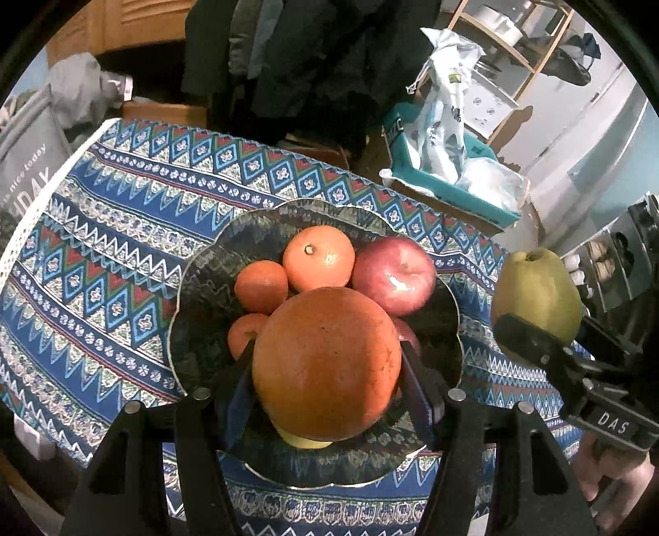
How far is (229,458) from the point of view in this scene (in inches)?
6.08

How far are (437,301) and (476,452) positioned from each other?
0.196 meters

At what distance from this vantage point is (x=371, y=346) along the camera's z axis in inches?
3.45

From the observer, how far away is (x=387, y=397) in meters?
0.087

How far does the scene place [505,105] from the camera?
0.448m

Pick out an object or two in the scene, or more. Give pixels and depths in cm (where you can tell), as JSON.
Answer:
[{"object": "wooden shelf", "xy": [513, 51]}, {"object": "red apple", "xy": [393, 276], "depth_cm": 19.3}, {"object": "yellow-green fruit", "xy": [305, 443], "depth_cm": 15.0}, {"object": "dark scalloped plate", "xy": [198, 285], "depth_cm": 20.6}, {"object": "teal box", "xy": [453, 194], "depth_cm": 43.0}]

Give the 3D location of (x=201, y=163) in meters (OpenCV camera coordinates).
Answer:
(-0.150, -0.137, 0.252)

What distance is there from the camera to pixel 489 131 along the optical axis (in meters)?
0.549

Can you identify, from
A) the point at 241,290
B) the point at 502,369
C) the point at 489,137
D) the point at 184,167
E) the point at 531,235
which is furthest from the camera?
the point at 531,235

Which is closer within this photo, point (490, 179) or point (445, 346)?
point (445, 346)

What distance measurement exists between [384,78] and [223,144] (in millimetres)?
353

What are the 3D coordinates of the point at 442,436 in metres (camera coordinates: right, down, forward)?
(0.035, 0.048, 0.061)

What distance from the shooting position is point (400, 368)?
97 mm

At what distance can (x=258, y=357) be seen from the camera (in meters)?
0.086

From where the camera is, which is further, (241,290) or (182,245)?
(182,245)

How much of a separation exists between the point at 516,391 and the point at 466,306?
18.2 centimetres

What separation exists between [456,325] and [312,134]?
25.92 inches

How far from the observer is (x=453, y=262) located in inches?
11.14
